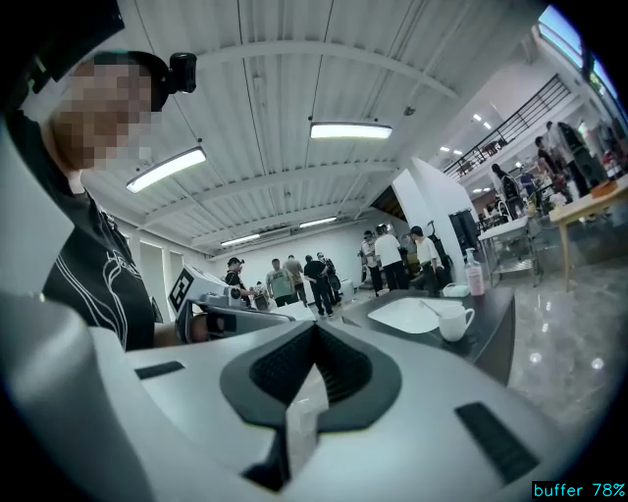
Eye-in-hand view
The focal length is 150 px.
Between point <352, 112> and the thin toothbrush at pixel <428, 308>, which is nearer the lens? thin toothbrush at pixel <428, 308>
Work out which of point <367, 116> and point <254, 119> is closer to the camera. point <254, 119>
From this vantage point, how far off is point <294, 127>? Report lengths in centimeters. 154
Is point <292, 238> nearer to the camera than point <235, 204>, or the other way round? point <235, 204>
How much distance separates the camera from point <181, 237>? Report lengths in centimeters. 299
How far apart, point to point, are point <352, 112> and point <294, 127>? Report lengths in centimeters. 77
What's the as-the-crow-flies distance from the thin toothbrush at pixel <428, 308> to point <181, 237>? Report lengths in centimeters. 460
